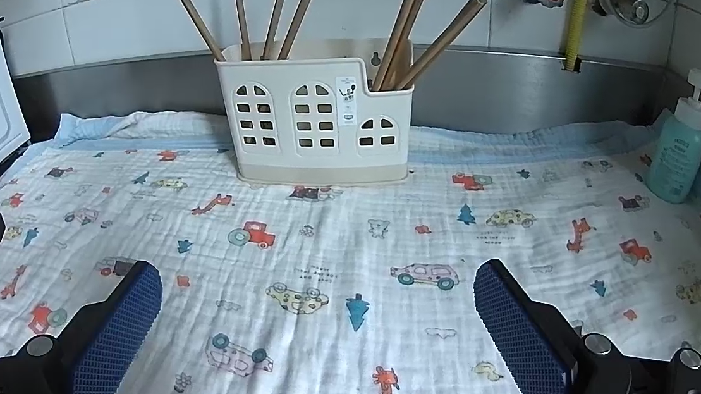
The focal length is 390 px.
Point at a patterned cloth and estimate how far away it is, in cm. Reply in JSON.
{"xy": [317, 385], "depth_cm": 22.3}
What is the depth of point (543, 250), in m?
0.302
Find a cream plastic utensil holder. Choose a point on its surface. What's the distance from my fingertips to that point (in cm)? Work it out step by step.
Where the fingertips would meet: at (318, 262), depth ≈ 12.9 cm
Cream plastic utensil holder: at (307, 120), depth ≈ 38.5 cm
Forward = object depth − fingertip depth = 38.5 − 12.9 = 25.6 cm
Right of the fingertips ≈ -0.9 cm
Down from the fingertips ≈ -7.1 cm
Distance = √(forward² + right² + down²) = √(25.6² + (-0.9)² + (-7.1)²) = 26.6 cm
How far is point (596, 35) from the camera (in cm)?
42.2
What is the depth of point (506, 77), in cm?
45.9
